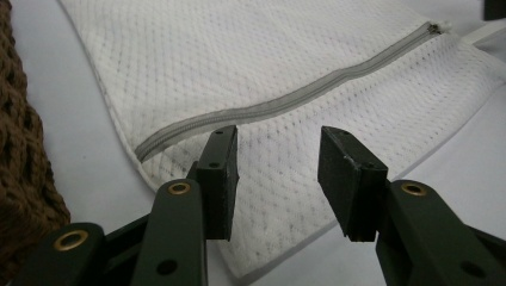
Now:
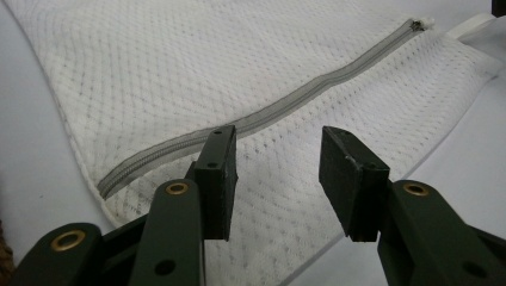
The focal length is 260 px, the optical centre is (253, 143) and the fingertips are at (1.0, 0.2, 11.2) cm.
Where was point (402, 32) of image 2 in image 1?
[419, 34]
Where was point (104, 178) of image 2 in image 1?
[141, 144]
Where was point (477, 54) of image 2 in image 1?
[491, 59]
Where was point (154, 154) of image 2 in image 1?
[187, 126]
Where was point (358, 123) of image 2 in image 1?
[372, 115]
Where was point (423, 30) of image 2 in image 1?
[439, 33]
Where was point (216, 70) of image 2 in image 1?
[242, 58]
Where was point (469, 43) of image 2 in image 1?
[484, 49]
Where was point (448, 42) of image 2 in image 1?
[463, 46]
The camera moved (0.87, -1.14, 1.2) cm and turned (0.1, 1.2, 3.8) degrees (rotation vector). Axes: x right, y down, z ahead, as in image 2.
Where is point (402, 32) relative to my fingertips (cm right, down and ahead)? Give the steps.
In image 1: (419, 34)
Lens distortion: small
Without the rotation = (419, 34) rotated by (-0.1, -1.2, -3.8) degrees = (404, 25)
Parallax in y = 25 - 32 = -7 px, too small to triangulate
Estimated depth ≈ 21.0 cm
Right of the camera ≈ 12.2 cm
Down from the camera ≈ -9.0 cm
From the fingertips = (right, down, depth) - fingertips = (12.2, -9.0, 21.0) - (1.0, 0.2, 11.2) = (11.2, -9.2, 9.8) cm
Between the fingers? no
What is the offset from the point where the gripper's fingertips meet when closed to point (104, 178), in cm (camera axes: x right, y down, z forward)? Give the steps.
In image 1: (141, 144)
Lens distortion: small
Without the rotation = (141, 144) rotated by (-0.1, -1.2, -3.8) degrees = (135, 152)
Parallax in x = 135 - 104 = 31 px
Pixels from centre = 135 - 253 = -118 px
Depth = (focal length · move right - pixels from centre · move ahead) / parallax = (260 · 0.87 - (-118) · 1.2) / 31 = (226.2 - (-141.6)) / 31 = 367.8 / 31 = 11.9 cm
Right of the camera = (x - centre x) · depth / focal length = (104 - 253) · 11.9 / 260 = -6.8 cm
Down from the camera = (y - centre y) · depth / focal length = (178 - 143) · 11.9 / 260 = 1.6 cm
From the fingertips = (right, down, depth) - fingertips = (-6.8, 1.6, 11.9) - (1.0, 0.2, 11.2) = (-7.8, 1.4, 0.7) cm
Between the fingers? no
